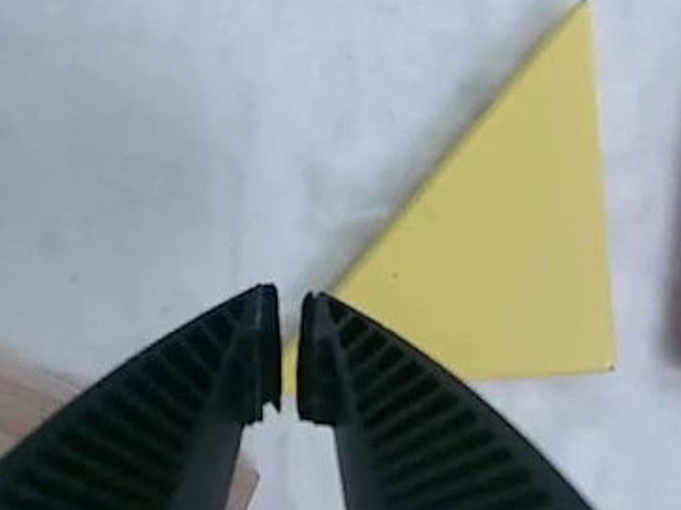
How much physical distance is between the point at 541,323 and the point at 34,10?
0.397 ft

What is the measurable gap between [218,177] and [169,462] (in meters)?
0.09

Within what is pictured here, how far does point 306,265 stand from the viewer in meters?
0.18

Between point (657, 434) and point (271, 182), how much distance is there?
9.2cm

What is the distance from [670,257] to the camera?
171 millimetres

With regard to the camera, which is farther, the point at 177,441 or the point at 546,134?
the point at 546,134

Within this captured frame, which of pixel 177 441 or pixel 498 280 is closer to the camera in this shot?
pixel 177 441

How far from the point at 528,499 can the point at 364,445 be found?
1.8cm

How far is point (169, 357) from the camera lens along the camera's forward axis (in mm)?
112

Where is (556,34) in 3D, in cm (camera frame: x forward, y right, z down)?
(16.1, 4.1, -4.2)

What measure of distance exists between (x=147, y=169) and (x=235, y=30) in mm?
35

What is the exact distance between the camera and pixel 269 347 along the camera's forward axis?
0.12 meters

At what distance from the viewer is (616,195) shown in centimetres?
16.9

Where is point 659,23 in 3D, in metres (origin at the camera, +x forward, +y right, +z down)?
(0.162, 0.061, -0.044)

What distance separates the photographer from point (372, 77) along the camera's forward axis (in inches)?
6.64

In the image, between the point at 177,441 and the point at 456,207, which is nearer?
the point at 177,441

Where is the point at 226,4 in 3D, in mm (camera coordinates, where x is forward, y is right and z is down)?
(168, -23, -51)

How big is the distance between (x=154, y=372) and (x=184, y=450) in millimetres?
15

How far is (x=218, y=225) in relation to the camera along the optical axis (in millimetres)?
177

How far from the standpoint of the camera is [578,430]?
179 millimetres

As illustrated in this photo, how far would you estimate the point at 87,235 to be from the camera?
7.10 inches
